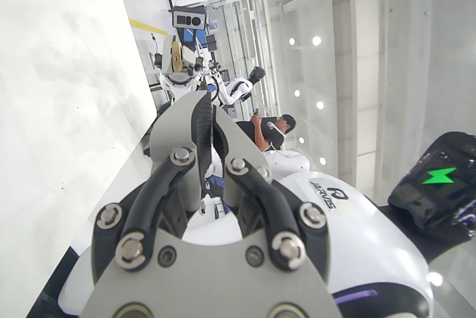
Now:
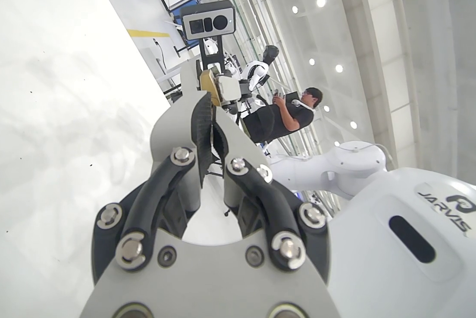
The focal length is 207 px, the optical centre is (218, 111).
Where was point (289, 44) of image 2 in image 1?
[279, 71]
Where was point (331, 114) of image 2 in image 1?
[305, 146]
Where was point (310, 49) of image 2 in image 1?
[297, 81]
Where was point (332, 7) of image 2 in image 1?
[325, 48]
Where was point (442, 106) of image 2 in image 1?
[403, 160]
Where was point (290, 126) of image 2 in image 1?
[260, 146]
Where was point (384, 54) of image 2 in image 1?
[361, 100]
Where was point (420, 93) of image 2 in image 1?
[385, 143]
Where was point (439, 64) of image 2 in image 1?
[407, 121]
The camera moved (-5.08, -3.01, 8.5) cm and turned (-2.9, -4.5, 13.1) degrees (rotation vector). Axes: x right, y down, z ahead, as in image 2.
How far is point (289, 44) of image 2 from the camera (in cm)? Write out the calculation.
In image 1: (279, 71)
Lens distortion: small
With the camera's turn undone = (279, 71) rotated by (2.9, 4.5, -13.1) degrees = (285, 44)
Parallax in x = 285 - 289 = -4 px, too small to triangulate
Depth by eye ~ 545.1 cm
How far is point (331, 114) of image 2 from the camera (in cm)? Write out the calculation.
In image 1: (305, 146)
Lens distortion: small
With the camera's turn undone = (305, 146) rotated by (2.9, 4.5, -13.1) degrees = (329, 113)
Parallax in x = 329 - 331 = -2 px, too small to triangulate
Depth by eye ~ 532.6 cm
